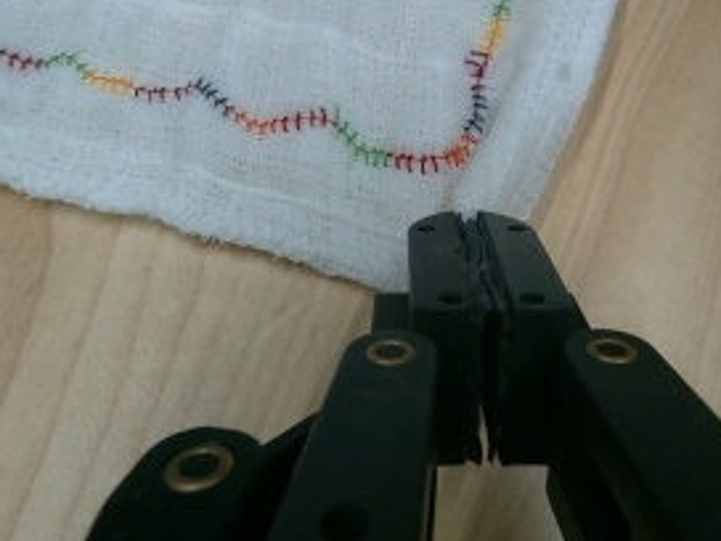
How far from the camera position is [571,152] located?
4.65 inches

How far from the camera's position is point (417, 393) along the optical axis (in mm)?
65

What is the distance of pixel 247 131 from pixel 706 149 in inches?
3.84

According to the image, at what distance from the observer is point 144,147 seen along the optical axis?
0.405 feet

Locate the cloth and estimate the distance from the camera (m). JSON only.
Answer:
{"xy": [194, 41], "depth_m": 0.128}

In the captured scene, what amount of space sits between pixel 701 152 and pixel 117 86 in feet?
0.41

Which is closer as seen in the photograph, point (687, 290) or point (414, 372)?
point (414, 372)

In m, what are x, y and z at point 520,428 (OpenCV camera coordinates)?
(0.023, 0.022, 0.079)

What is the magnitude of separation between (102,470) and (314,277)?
51 mm

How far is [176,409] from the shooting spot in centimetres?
11.0

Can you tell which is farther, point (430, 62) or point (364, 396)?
point (430, 62)

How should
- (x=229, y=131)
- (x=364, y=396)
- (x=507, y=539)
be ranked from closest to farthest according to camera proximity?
1. (x=364, y=396)
2. (x=507, y=539)
3. (x=229, y=131)

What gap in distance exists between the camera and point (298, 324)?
114 millimetres

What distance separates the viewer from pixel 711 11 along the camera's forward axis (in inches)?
5.14

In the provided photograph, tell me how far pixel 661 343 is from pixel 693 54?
0.07 meters

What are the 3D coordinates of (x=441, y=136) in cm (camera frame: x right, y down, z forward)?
(1.6, -2.6, 11.2)

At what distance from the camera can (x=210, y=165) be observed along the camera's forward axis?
0.12m

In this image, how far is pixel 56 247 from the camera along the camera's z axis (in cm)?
12.4
